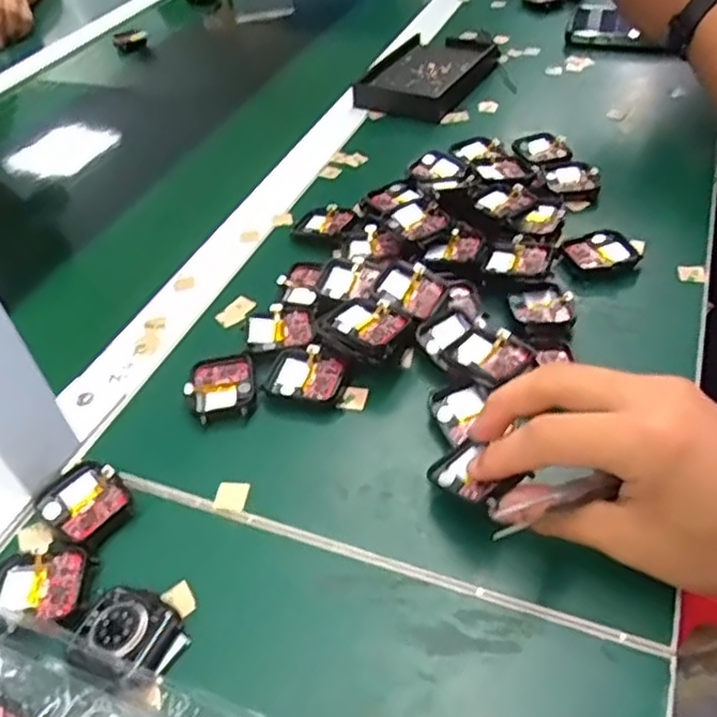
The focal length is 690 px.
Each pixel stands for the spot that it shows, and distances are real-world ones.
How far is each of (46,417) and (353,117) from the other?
0.42m

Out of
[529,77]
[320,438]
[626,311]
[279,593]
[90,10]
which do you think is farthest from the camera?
[90,10]

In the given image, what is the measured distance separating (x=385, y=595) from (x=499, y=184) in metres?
0.31

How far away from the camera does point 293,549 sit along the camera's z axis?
1.057ft

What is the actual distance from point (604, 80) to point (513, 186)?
1.019ft

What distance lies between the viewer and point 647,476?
26.0cm

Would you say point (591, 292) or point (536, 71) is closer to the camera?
point (591, 292)

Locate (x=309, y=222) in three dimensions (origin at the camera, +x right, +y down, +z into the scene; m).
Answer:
(-0.036, -0.102, 0.518)

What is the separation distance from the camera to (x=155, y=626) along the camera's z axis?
287 millimetres

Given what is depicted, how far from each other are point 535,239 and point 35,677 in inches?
14.46

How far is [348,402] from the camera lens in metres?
0.39

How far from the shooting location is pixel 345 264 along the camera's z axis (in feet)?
1.47

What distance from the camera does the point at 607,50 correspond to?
71.8 centimetres

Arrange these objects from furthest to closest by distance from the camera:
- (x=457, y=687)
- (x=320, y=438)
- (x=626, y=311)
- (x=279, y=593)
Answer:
(x=626, y=311) → (x=320, y=438) → (x=279, y=593) → (x=457, y=687)

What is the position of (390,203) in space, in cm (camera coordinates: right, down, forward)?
(2.3, -11.2, 50.2)

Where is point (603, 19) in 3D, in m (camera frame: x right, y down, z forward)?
(0.256, -0.354, 0.725)

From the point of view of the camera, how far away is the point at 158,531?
1.097 ft

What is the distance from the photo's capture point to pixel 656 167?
0.54 m

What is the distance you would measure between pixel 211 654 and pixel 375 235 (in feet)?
0.97

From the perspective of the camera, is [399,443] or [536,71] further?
[536,71]

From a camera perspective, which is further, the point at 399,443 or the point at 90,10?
the point at 90,10

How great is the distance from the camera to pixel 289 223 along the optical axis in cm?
52.9

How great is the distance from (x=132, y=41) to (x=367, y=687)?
0.83 m
